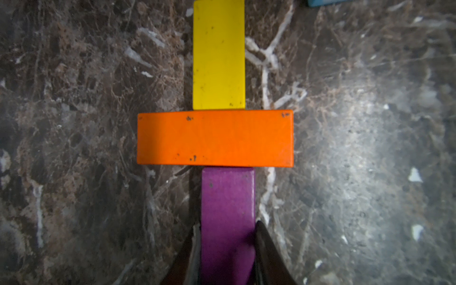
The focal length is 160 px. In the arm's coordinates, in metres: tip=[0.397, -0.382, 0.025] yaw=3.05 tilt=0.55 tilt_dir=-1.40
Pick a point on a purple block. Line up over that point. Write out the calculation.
Purple block: pixel (228, 183)
Going straight down, the gripper lands at: (224, 228)
Offset right in the image: about 0.005 m
Offset up in the image: about 0.027 m
Image right, in the arm's axes = (cos(yaw), sin(yaw)) = (cos(3.05), sin(3.05)) = (-0.996, 0.091)
Image up, in the arm's axes = (-sin(yaw), cos(yaw)) = (-0.091, -0.996)
Move = offset right * image right + offset up * image up = 0.005 * (-0.996, 0.091) + 0.027 * (-0.091, -0.996) = (-0.007, -0.026) m
New position = tip + move = (0.397, -0.382) + (-0.007, -0.026) = (0.390, -0.408) m
Length of the move = sqrt((-0.007)^2 + (-0.026)^2) = 0.027 m
Lined up already (within 0.02 m)? 0.027 >= 0.02, so no
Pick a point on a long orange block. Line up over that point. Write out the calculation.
Long orange block: pixel (239, 138)
Going straight down, the gripper lands at: (224, 228)
Offset right in the image: about 0.011 m
Offset up in the image: about 0.049 m
Image right, in the arm's axes = (cos(yaw), sin(yaw)) = (cos(3.05), sin(3.05)) = (-0.996, 0.091)
Image up, in the arm's axes = (-sin(yaw), cos(yaw)) = (-0.091, -0.996)
Move = offset right * image right + offset up * image up = 0.011 * (-0.996, 0.091) + 0.049 * (-0.091, -0.996) = (-0.015, -0.048) m
New position = tip + move = (0.397, -0.382) + (-0.015, -0.048) = (0.382, -0.430) m
Length of the move = sqrt((-0.015)^2 + (-0.048)^2) = 0.050 m
Lined up already (within 0.02 m)? 0.050 >= 0.02, so no
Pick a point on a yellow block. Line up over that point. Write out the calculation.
Yellow block: pixel (219, 54)
Going straight down, the gripper lands at: (224, 228)
Offset right in the image: about 0.000 m
Offset up in the image: about 0.093 m
Image right, in the arm's axes = (cos(yaw), sin(yaw)) = (cos(3.05), sin(3.05)) = (-0.996, 0.091)
Image up, in the arm's axes = (-sin(yaw), cos(yaw)) = (-0.091, -0.996)
Move = offset right * image right + offset up * image up = 0.000 * (-0.996, 0.091) + 0.093 * (-0.091, -0.996) = (-0.008, -0.093) m
New position = tip + move = (0.397, -0.382) + (-0.008, -0.093) = (0.389, -0.475) m
Length of the move = sqrt((-0.008)^2 + (-0.093)^2) = 0.093 m
Lined up already (within 0.02 m)? 0.093 >= 0.02, so no
